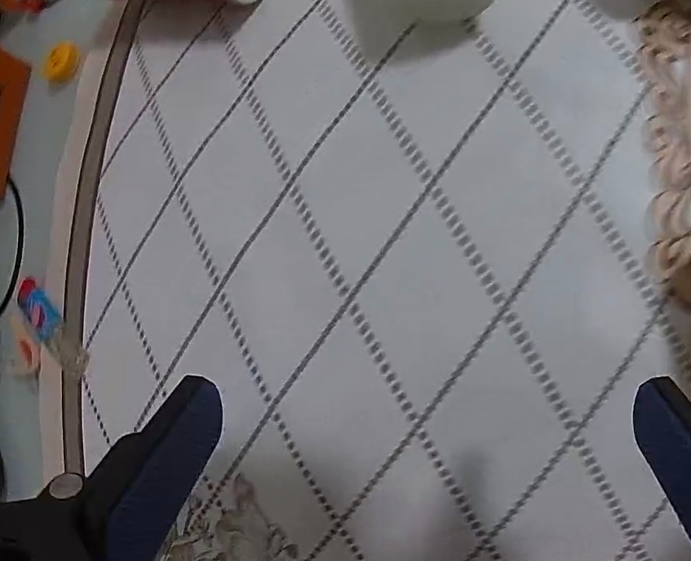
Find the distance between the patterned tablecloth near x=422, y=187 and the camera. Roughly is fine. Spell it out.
twenty-two centimetres

